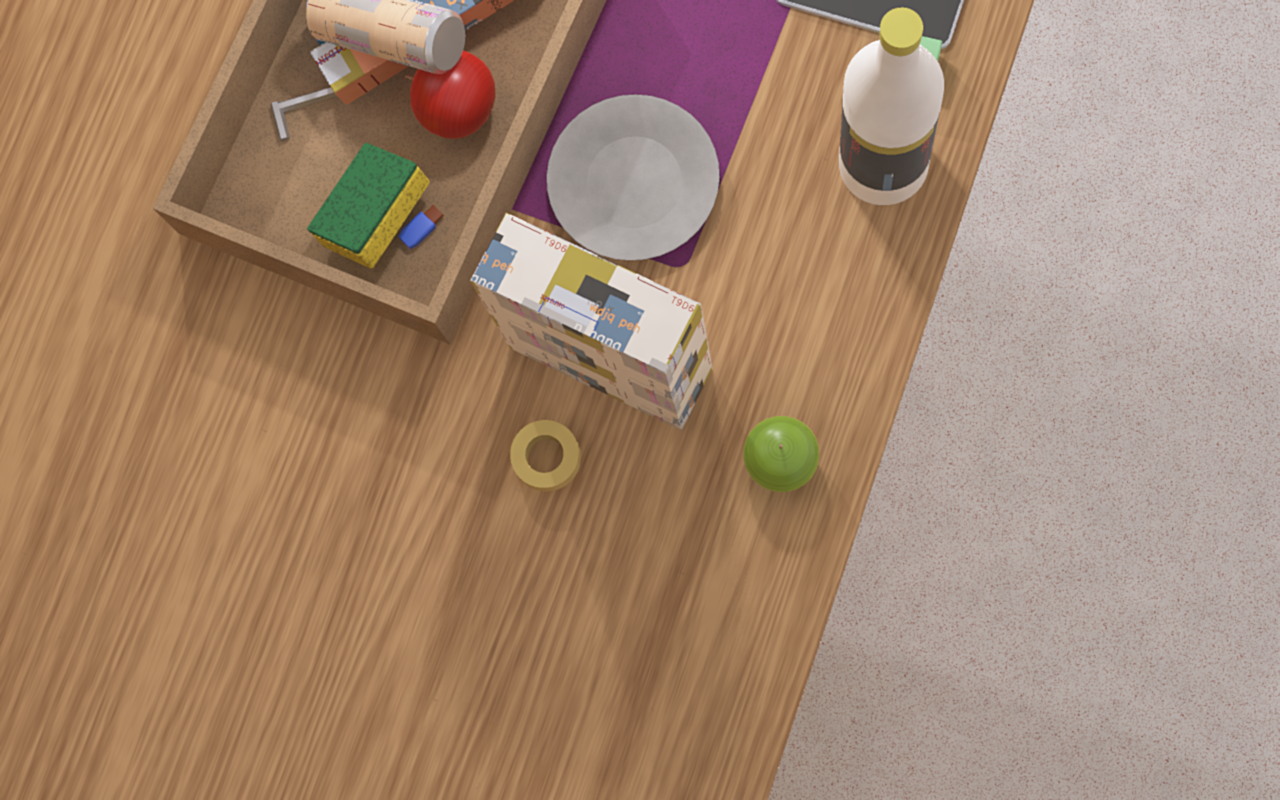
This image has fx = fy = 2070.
Q1. What gripper opening do I need for the sponge seen at (368,205) in feet? Just the number.
A1. 0.2

Q2. Length of the straight line joining the sponge seen at (368,205) and the bottle seen at (890,112) in feet? Just the number.
A2. 1.5

Q3. What's the distance from my viewpoint to the sponge seen at (368,205) in feet? Just the number.
A3. 5.7

Q4. What's the biggest dimension of the sponge seen at (368,205) in feet? Just the number.
A4. 0.3

Q5. how far is it the box seen at (595,320) to the can seen at (391,30)
Measure in feet. Just the number.
A5. 1.1

Q6. From the camera, how far is the box seen at (595,320) in feet? Just the number.
A6. 5.0

